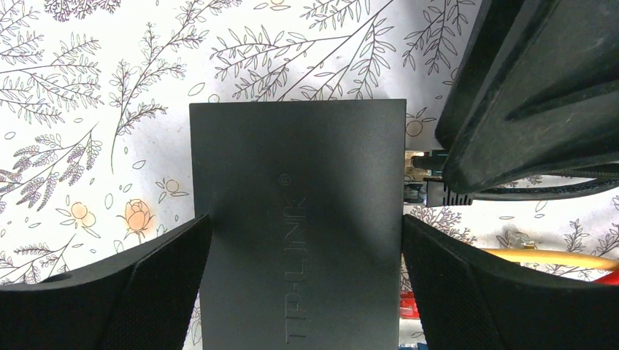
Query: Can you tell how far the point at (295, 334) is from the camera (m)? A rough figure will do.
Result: approximately 0.15 m
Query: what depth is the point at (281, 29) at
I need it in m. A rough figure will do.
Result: approximately 0.16 m
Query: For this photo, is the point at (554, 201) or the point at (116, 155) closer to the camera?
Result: the point at (554, 201)
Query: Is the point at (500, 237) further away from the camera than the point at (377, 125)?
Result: yes
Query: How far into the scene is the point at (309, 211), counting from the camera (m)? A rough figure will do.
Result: approximately 0.14 m
